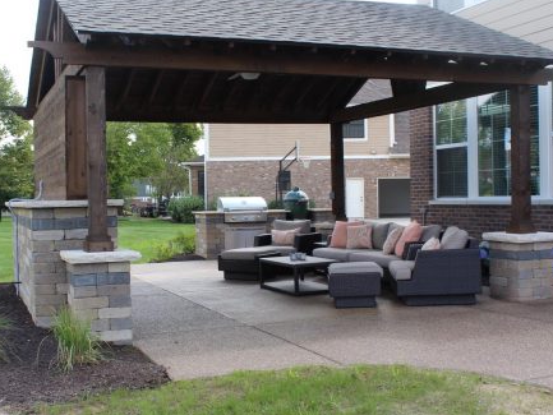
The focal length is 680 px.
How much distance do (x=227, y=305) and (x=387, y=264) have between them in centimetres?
213

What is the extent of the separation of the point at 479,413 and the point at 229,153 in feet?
79.5

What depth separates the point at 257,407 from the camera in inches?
168

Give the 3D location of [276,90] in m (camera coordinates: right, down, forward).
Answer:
(0.00, -1.99, 11.64)

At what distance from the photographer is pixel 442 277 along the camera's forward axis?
8105 millimetres

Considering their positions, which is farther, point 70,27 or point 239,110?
point 239,110

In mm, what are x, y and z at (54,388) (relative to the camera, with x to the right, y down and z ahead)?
(-1564, 1277, 4733)

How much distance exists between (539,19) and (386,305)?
16.1 feet

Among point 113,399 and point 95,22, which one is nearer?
point 113,399

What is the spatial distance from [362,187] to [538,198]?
1924 centimetres

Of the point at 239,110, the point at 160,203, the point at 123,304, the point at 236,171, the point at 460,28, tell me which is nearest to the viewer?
the point at 123,304

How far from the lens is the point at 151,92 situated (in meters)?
10.8

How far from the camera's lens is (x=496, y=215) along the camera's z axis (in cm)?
1064

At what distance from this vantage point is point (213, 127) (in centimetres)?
2773

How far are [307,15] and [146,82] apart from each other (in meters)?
3.19

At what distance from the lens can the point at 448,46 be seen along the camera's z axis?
786cm

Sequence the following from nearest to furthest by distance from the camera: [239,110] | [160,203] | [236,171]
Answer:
[239,110] → [236,171] → [160,203]

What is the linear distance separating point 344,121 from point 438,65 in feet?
14.3

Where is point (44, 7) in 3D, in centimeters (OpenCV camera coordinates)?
(-294, -254, 852)

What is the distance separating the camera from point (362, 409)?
166 inches

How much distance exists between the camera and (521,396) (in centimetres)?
451

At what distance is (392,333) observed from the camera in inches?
258

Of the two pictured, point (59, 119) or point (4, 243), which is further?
point (4, 243)
